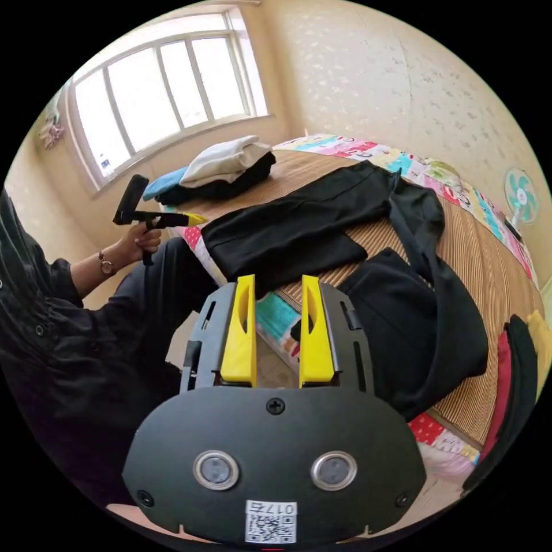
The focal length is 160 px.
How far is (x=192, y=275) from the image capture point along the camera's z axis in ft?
1.552

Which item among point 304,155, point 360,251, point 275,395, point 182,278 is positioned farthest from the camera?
point 304,155

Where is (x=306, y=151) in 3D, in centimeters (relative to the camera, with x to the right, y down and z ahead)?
(22.3, -90.1, 95.8)

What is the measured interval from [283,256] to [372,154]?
4.042ft

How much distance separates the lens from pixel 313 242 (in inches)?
14.24

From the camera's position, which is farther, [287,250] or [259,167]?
[259,167]

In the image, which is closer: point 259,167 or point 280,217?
point 280,217

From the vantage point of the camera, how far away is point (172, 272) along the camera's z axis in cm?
42.9

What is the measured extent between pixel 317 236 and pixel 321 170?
1.814ft

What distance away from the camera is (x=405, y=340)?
20.0 cm

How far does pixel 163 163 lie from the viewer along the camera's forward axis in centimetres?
109.4

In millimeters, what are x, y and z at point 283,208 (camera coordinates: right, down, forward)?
(23, -196, 446)

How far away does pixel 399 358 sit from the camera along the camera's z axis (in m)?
0.188

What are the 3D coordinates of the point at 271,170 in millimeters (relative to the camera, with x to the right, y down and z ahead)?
(-22, -560, 755)

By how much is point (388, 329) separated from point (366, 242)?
8.70 inches

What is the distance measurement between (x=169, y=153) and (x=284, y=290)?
1.780 m

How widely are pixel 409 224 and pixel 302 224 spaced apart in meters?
0.311

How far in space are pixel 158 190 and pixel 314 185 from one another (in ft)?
2.273

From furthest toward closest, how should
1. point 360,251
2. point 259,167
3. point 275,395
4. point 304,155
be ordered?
point 304,155, point 259,167, point 360,251, point 275,395

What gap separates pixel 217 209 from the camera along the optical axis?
0.554 metres

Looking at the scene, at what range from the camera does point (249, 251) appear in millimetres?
356

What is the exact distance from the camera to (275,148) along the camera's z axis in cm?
112.5

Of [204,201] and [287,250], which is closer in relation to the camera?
[287,250]
